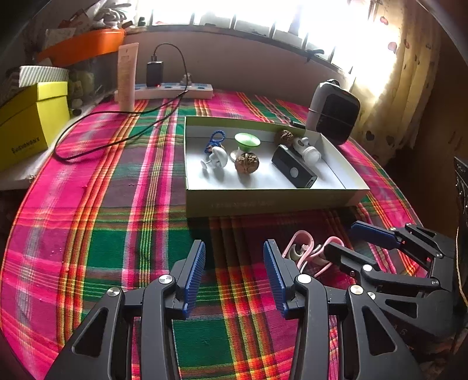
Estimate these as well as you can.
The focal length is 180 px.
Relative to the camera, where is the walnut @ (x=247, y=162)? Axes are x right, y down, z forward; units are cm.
(1.6, -4.0, 19.8)

